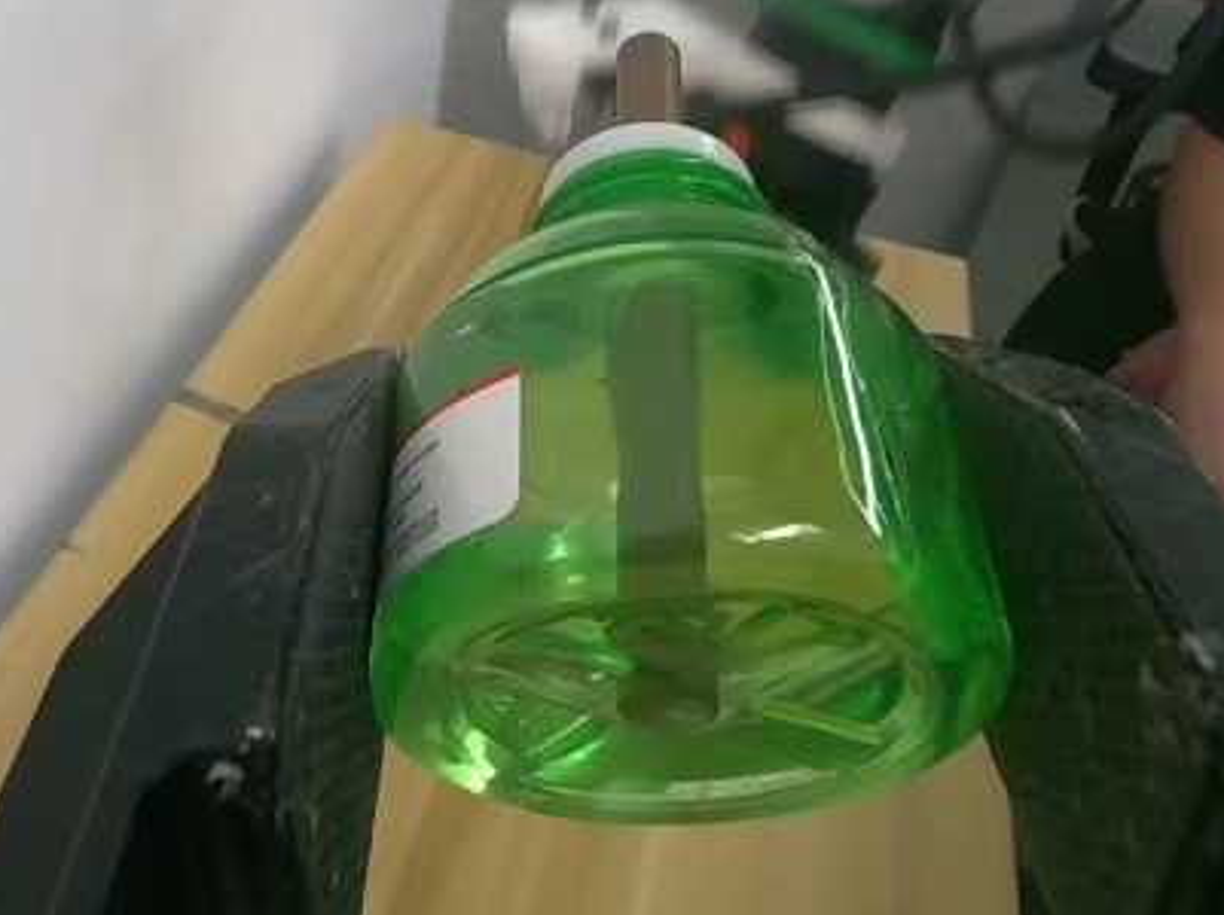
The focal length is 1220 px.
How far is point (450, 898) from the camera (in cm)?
28.3
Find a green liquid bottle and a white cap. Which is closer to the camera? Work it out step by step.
Green liquid bottle: at (685, 587), depth ≈ 6.8 cm
White cap: at (633, 135), depth ≈ 11.2 cm
Comparison: 6.8 < 11.2
Answer: green liquid bottle
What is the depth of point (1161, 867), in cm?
6.2
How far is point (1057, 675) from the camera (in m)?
0.071
